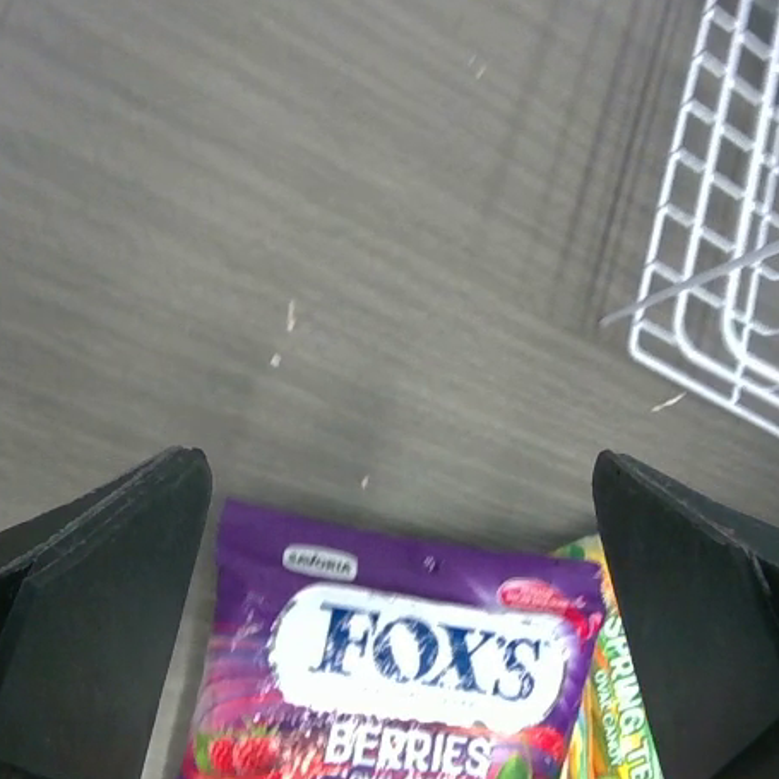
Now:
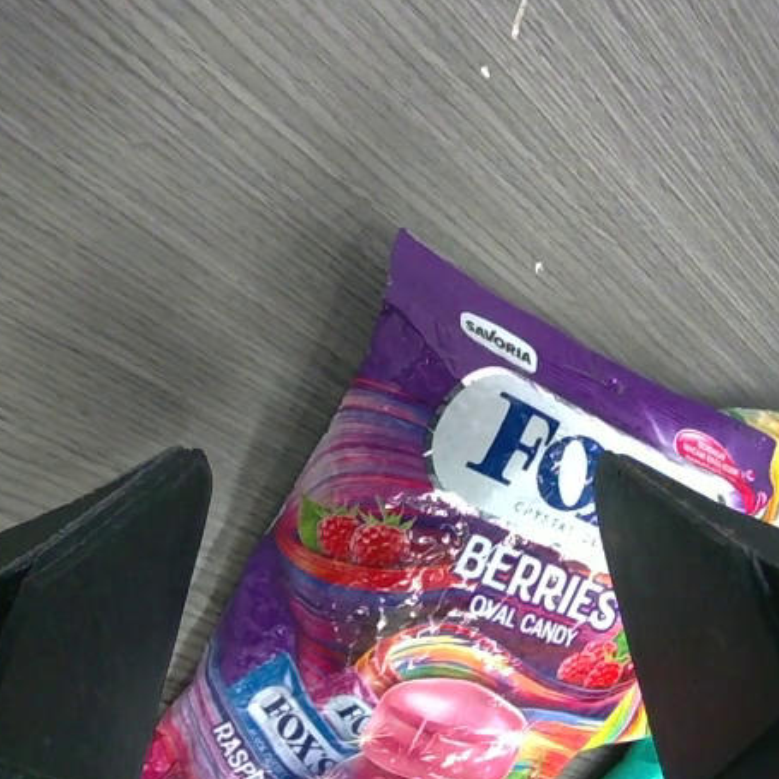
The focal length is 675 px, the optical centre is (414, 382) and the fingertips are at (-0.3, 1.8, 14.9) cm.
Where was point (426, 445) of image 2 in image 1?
[269, 665]
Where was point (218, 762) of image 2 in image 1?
out of view
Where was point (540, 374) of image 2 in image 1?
[358, 577]
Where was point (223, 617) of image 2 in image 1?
out of view
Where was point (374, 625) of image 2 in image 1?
out of view
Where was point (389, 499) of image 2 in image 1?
[252, 715]
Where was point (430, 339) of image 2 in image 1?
[254, 582]
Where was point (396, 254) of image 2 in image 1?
[223, 521]
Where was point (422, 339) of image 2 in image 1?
[249, 584]
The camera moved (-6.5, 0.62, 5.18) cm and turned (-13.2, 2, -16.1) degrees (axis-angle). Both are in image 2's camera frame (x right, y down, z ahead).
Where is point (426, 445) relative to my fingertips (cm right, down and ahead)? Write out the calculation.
In image 1: (269, 665)
Lens distortion: small
With the camera's turn undone = (269, 665) rotated by (13.2, -2, 16.1) degrees = (205, 448)
Shift in x = 205 - 426 = -221 px
Pixels from centre = 205 - 414 = -209 px
Depth = (focal length * move right - pixels from centre * move ahead) / shift = (675 * (-6.5) - (-209) * 5.18) / (-221) = (-4387.5 - (-1082.62)) / (-221) = -3304.88 / (-221) = 15.0 cm
Right of the camera = (x - centre x) * depth / focal length = (426 - 414) * 15.0 / 675 = 0.3 cm
Down from the camera = (y - centre y) * depth / focal length = (445 - 382) * 15.0 / 675 = 1.4 cm
Offset = (right, down, depth) - fingertips = (0.3, 1.4, 15.0) - (-0.3, 1.8, 14.9) = (0.6, -0.4, 0.1) cm
Between the fingers? yes
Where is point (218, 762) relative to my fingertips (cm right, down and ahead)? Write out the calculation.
In image 1: out of view, so can't triangulate
Depth ~ 15.8 cm
Right of the camera ~ -4.7 cm
Down from the camera ~ 9.0 cm
Offset = (right, down, depth) - fingertips = (-4.7, 9.0, 15.8) - (-0.3, 1.8, 14.9) = (-4.4, 7.2, 0.9) cm
Between the fingers? no
